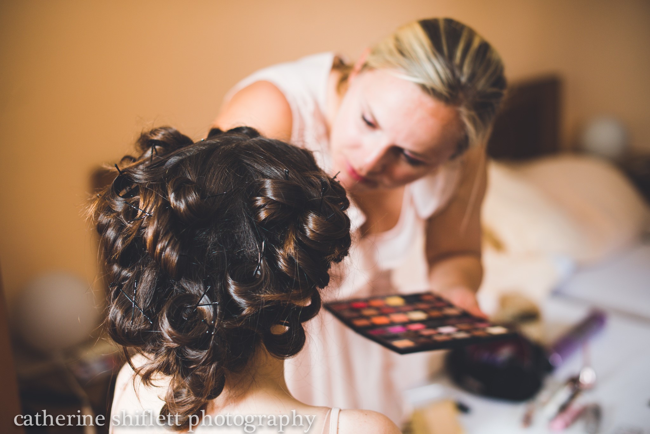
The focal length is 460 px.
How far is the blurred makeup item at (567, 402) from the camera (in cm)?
116.9
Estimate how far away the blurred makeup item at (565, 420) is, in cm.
111.4
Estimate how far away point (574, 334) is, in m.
1.413
